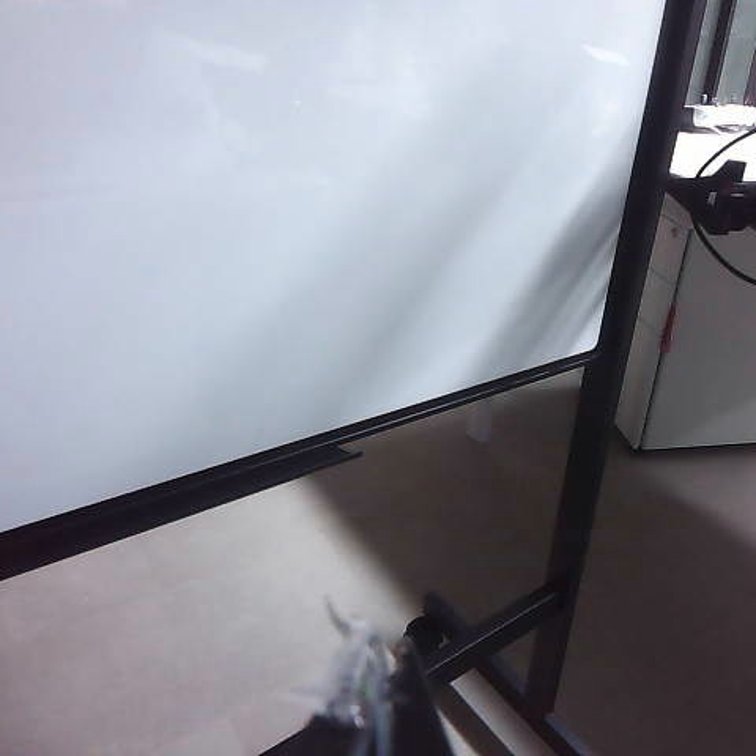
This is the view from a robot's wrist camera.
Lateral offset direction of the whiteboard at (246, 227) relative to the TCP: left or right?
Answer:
Going by the photo, left.
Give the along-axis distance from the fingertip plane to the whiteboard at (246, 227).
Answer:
36.9 cm.
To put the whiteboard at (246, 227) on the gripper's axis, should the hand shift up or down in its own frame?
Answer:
It's down in the gripper's frame.
